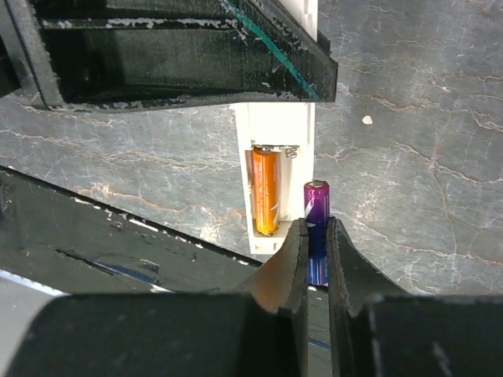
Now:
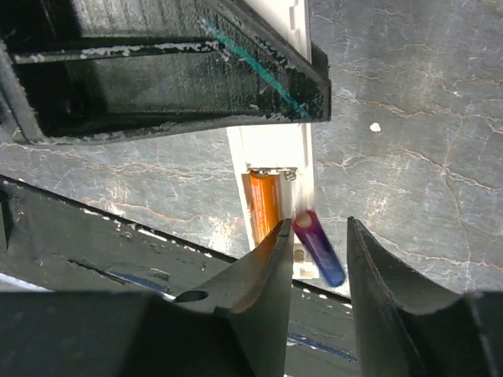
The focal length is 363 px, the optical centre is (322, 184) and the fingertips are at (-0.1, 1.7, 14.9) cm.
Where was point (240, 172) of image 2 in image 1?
[244, 148]
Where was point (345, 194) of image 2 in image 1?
[336, 185]
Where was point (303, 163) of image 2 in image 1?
[305, 142]
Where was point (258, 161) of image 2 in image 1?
[261, 138]
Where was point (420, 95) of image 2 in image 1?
[411, 90]
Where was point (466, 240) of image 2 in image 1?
[452, 232]
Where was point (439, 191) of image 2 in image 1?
[427, 183]
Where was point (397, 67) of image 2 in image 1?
[390, 62]
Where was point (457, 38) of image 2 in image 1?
[446, 36]
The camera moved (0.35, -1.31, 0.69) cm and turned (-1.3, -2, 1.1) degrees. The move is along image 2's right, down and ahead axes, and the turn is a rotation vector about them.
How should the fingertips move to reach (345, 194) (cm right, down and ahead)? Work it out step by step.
Match in image 1: (336, 185)
Lens distortion: small
Corrected for the turn = (336, 185) rotated by (1.3, 2, -1.1) degrees = (349, 176)
Parallax in y = 176 - 194 = -18 px
Pixels from centre = 176 - 184 = -8 px
Depth = (focal length * move down - pixels from centre * move ahead) / parallax = (363 * (-1.31) - (-8) * 0.69) / (-18) = (-475.53 - (-5.52)) / (-18) = -470.01 / (-18) = 26.1 cm
Right of the camera = (x - centre x) * depth / focal length = (345 - 322) * 26.1 / 363 = 1.7 cm
Down from the camera = (y - centre y) * depth / focal length = (194 - 184) * 26.1 / 363 = 0.7 cm
Offset = (right, down, depth) - fingertips = (1.7, 0.7, 26.1) - (-0.1, 1.7, 14.9) = (1.8, -1.0, 11.2) cm
Would closing now pinch that exact spot? no
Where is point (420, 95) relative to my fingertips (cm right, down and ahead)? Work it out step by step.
Match in image 1: (411, 90)
Lens distortion: small
Corrected for the turn = (411, 90) rotated by (1.3, 2, -1.1) degrees = (423, 78)
Parallax in y = 78 - 95 = -17 px
Pixels from centre = 78 - 184 = -106 px
Depth = (focal length * move down - pixels from centre * move ahead) / parallax = (363 * (-1.31) - (-106) * 0.69) / (-17) = (-475.53 - (-73.14)) / (-17) = -402.39 / (-17) = 23.7 cm
Right of the camera = (x - centre x) * depth / focal length = (420 - 322) * 23.7 / 363 = 6.4 cm
Down from the camera = (y - centre y) * depth / focal length = (95 - 184) * 23.7 / 363 = -5.8 cm
Offset = (right, down, depth) - fingertips = (6.4, -5.8, 23.7) - (-0.1, 1.7, 14.9) = (6.5, -7.5, 8.8) cm
Would closing now pinch that exact spot? no
